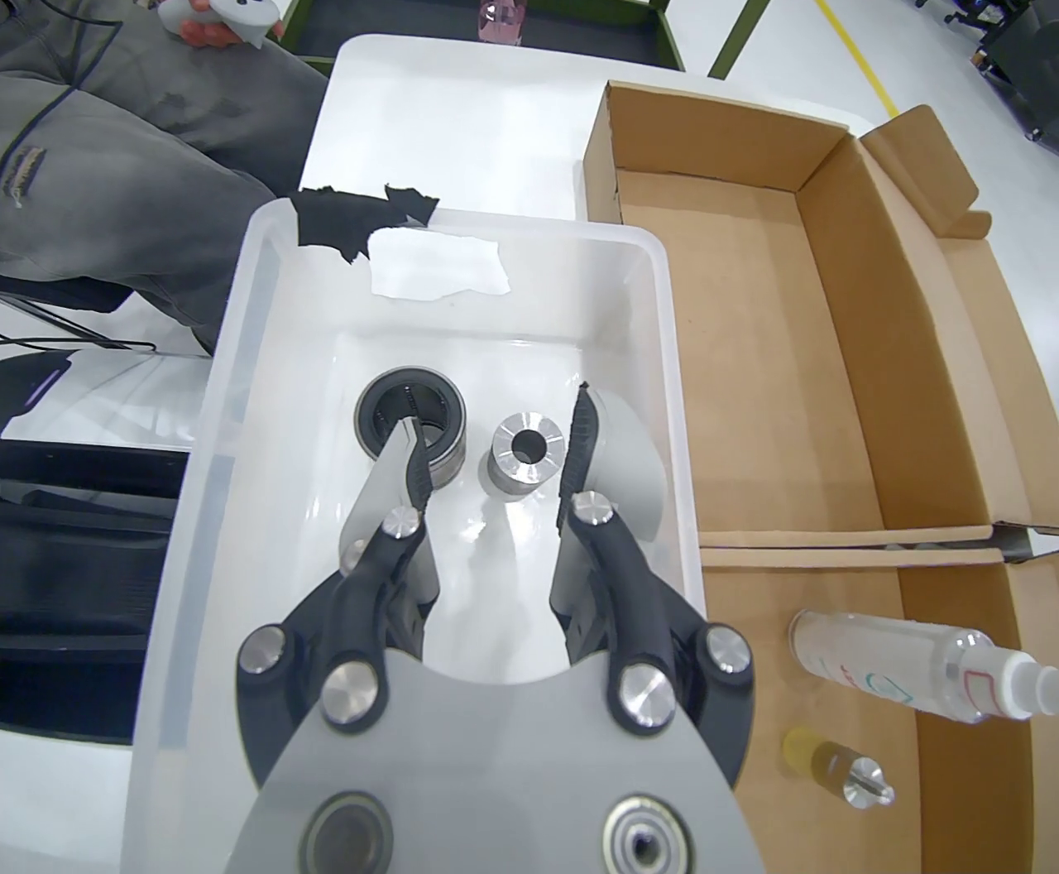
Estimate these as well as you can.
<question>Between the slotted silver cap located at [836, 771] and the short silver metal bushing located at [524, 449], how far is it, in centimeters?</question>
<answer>23.3 centimeters.</answer>
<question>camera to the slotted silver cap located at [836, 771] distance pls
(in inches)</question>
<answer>7.1 inches.</answer>
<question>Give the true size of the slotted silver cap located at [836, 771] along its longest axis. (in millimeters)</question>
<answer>59 millimeters.</answer>
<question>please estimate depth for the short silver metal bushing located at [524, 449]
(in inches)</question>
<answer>8.5 inches.</answer>
